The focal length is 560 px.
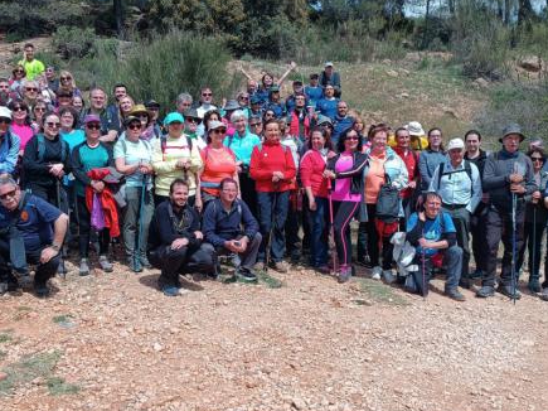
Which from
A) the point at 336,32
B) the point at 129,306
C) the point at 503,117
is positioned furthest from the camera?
the point at 336,32

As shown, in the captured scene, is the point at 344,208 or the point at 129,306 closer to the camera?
the point at 129,306

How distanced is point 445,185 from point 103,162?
12.3ft

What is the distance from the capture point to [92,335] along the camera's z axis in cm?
461

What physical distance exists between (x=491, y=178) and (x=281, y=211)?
7.85ft

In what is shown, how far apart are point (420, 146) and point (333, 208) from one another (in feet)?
5.42

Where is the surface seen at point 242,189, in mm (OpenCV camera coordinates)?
(-385, -194, 6837)

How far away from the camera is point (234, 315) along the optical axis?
5151mm

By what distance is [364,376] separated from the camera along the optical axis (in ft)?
14.2

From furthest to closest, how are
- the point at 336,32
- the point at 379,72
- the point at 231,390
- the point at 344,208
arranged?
the point at 336,32 > the point at 379,72 > the point at 344,208 > the point at 231,390

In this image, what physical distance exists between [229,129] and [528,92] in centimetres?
1305

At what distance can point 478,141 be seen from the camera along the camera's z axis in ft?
21.8

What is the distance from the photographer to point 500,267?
7432 mm

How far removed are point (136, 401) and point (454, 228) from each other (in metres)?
3.95

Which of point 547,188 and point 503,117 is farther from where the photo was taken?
point 503,117

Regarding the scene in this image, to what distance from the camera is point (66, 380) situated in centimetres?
395

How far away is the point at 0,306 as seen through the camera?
5030 mm

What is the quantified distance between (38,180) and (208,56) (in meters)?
6.99

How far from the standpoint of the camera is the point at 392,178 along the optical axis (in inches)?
258

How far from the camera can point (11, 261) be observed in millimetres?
5134

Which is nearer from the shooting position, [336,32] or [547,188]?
[547,188]

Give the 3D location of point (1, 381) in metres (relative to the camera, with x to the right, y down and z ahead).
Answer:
(-1.86, 1.20, 3.85)

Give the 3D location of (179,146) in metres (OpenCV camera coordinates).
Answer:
(-1.01, -0.63, 5.98)
